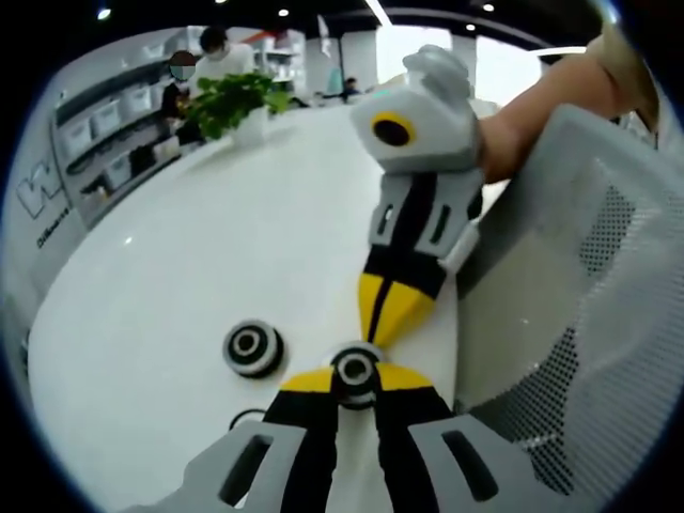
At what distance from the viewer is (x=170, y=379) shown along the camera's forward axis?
129mm

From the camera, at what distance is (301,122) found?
0.905m

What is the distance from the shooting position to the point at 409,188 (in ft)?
0.511

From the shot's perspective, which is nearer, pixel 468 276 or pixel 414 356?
pixel 414 356

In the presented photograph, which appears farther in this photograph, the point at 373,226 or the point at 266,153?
the point at 266,153

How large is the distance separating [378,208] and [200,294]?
0.638 ft

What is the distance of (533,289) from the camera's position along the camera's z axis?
13.8cm

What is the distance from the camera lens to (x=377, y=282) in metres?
0.147

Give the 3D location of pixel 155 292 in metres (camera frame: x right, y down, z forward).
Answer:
(-0.238, 0.037, 0.201)

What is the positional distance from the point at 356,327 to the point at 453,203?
0.111m

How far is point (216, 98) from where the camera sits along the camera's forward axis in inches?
18.27

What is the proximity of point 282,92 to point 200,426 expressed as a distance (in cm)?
85.2

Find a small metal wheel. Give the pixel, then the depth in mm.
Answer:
(356, 368), 129 mm

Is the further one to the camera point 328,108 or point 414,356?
point 328,108

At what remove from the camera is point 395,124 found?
111mm

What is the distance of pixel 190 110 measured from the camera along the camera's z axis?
479 mm

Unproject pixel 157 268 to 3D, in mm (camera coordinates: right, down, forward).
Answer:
(-267, 9, 232)

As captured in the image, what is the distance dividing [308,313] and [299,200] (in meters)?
0.193
